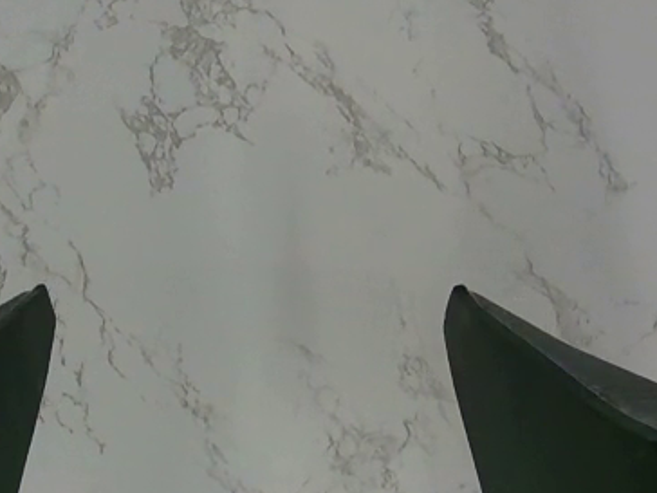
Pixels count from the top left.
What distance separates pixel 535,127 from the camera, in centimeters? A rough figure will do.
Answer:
The depth is 39 cm.
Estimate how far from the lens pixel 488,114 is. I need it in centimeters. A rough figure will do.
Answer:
That's 38 cm.
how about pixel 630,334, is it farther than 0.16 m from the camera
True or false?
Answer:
True
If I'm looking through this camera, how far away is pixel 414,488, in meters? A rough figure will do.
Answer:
About 0.33 m from the camera.
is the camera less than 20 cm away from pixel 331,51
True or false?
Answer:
False
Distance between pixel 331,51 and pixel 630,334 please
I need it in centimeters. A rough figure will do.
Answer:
21 cm or so.
